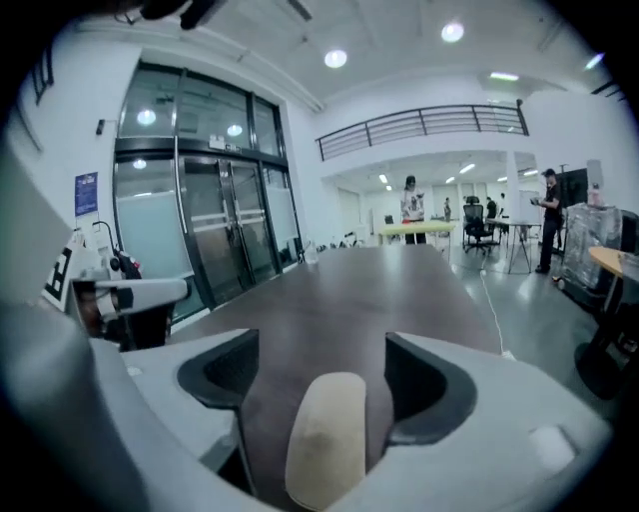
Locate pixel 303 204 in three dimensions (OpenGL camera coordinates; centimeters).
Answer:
(-43.3, 122.7, -352.1)

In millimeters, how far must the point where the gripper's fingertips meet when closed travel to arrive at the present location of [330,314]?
279

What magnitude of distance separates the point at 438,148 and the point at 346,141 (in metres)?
2.45

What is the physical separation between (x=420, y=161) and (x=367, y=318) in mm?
4832

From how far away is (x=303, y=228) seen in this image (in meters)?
3.73

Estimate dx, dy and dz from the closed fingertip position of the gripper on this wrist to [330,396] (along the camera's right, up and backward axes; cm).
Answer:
(1.8, -10.4, -2.5)

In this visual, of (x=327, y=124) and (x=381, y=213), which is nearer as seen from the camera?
(x=327, y=124)

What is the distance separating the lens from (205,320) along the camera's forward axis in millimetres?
385

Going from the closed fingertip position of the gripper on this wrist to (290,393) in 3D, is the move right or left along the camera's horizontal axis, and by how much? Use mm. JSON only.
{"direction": "left", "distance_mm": 38}

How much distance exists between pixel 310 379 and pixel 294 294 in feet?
1.08

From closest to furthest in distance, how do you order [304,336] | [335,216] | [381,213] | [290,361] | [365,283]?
[290,361] → [304,336] → [365,283] → [335,216] → [381,213]

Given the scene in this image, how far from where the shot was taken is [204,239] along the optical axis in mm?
1946

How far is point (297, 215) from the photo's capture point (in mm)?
3689

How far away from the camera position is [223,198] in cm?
217.3

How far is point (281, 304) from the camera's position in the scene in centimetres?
45.0

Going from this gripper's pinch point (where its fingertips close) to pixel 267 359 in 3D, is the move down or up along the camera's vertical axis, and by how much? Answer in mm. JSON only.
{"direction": "down", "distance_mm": 141}

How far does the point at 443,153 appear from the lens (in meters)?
2.67

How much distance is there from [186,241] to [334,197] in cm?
438.6

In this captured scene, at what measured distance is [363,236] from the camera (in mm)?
6766

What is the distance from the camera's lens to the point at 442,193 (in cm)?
578.0

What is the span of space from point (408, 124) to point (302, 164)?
9.852 feet

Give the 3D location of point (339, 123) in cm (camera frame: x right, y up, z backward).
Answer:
(55.6, 386.4, -358.5)

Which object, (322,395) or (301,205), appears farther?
(301,205)

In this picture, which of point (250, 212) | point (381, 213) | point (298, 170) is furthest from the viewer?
point (381, 213)

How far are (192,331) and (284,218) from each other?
3326 mm

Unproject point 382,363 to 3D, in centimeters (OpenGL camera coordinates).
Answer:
(9.9, -17.3, -20.2)

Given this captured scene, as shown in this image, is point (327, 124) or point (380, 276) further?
point (327, 124)
